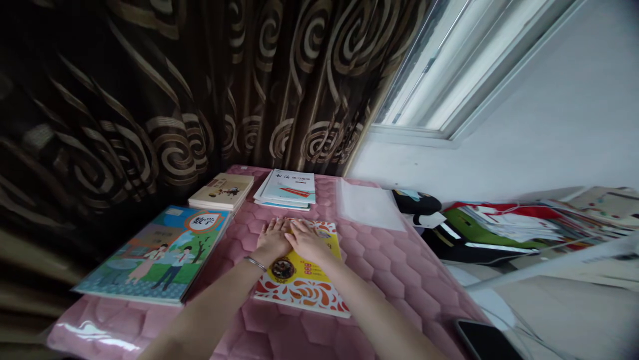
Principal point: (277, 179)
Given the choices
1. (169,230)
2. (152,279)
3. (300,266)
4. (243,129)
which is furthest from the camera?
(243,129)

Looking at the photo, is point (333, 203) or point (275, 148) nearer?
point (333, 203)

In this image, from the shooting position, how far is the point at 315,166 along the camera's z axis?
830 millimetres

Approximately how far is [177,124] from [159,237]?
1.238 feet

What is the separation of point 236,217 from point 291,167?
0.521 m

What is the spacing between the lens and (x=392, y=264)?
1.355 ft

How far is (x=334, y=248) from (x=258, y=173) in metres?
0.570

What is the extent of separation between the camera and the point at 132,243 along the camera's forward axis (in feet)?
1.209

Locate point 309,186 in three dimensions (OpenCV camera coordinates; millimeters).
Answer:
(144, 41, 716)

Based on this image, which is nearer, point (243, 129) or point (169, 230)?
point (169, 230)

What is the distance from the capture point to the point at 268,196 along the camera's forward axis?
0.620m

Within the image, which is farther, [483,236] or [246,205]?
[483,236]

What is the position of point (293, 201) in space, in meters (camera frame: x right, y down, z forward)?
(0.061, 0.110, 0.603)

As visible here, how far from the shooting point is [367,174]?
1.033 m

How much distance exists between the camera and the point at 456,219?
3.699 ft

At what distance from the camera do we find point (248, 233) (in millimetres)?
470

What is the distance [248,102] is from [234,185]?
51.2 cm

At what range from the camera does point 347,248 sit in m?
0.449

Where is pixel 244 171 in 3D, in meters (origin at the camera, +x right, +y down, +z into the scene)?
(-0.178, -0.058, 0.842)

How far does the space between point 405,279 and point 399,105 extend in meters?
1.537

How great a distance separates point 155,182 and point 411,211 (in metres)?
1.297

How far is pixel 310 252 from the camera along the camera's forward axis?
345 millimetres

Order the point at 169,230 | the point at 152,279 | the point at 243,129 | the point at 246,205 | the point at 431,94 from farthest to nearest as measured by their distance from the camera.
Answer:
the point at 431,94 > the point at 243,129 > the point at 246,205 > the point at 169,230 > the point at 152,279
